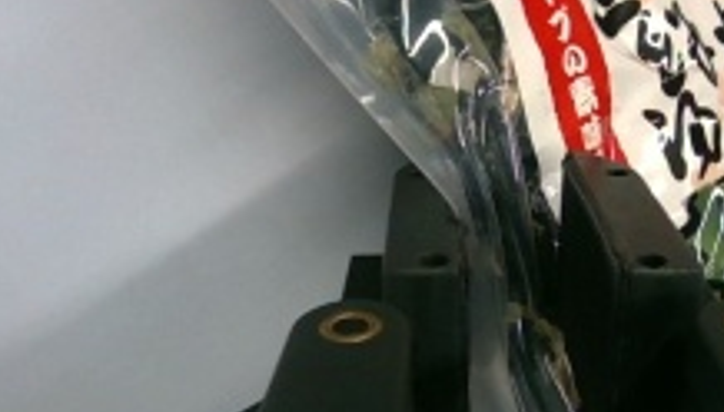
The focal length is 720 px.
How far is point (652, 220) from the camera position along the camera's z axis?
3.27 inches

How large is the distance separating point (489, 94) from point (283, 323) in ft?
0.147

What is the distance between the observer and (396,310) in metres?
0.077

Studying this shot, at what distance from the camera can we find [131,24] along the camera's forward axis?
0.377ft

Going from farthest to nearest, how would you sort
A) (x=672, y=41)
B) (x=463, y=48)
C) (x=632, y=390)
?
1. (x=672, y=41)
2. (x=463, y=48)
3. (x=632, y=390)

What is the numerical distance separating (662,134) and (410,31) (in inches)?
1.91

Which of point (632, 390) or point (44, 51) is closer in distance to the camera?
point (632, 390)

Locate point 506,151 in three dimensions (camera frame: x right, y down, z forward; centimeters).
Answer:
(2.0, -0.7, 9.7)

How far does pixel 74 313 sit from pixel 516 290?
59 millimetres

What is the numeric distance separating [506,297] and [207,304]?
43 millimetres

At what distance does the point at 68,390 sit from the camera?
0.319 feet

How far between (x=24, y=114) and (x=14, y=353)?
0.106 ft

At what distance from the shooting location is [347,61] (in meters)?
0.099

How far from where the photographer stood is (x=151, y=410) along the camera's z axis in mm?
99

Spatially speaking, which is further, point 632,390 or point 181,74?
point 181,74

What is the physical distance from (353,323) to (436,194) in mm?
28

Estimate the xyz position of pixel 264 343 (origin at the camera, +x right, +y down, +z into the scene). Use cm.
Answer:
(-1.4, 2.0, 10.7)

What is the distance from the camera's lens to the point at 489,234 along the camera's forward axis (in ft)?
0.318

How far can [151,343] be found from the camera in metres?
0.102

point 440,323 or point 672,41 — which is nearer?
point 440,323

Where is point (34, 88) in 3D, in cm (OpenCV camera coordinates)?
(-4.4, -1.6, 10.8)

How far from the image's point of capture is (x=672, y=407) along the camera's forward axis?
0.255 ft

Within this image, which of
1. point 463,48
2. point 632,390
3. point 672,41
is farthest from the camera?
point 672,41
